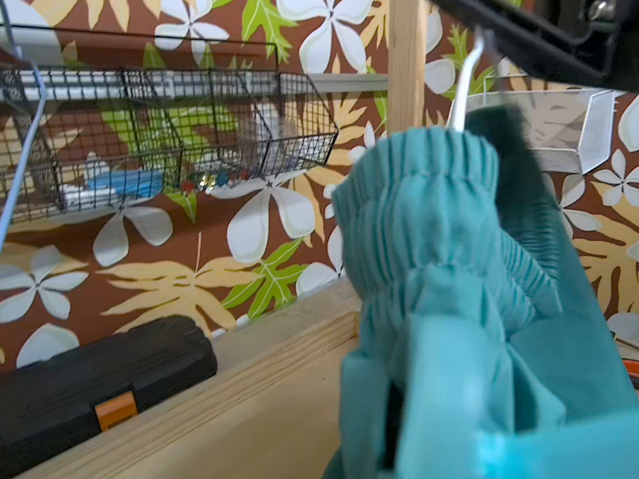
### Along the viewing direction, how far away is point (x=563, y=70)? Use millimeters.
approximately 150 mm

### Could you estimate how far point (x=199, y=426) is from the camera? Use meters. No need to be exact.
approximately 0.58 m

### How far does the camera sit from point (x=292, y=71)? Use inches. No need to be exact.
approximately 30 in

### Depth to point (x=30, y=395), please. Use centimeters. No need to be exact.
approximately 58 cm

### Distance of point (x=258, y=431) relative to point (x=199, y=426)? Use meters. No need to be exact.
approximately 0.07 m

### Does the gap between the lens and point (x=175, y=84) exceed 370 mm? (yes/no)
yes

